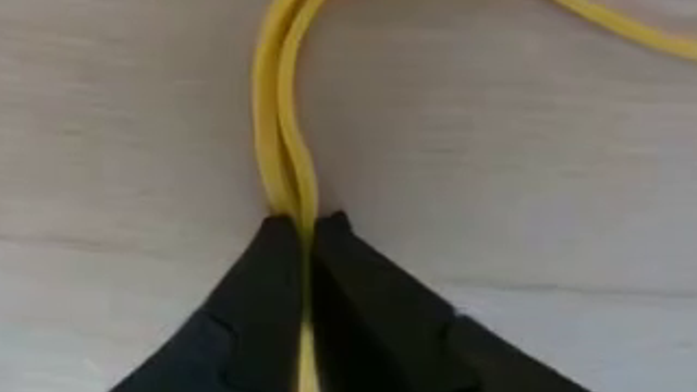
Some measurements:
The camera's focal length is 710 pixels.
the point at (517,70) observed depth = 9.4 cm
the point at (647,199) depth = 10.2 cm
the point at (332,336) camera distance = 8.7 cm
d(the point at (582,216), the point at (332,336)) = 4.0 cm
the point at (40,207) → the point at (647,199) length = 8.5 cm
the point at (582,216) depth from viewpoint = 10.3 cm
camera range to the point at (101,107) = 9.4 cm
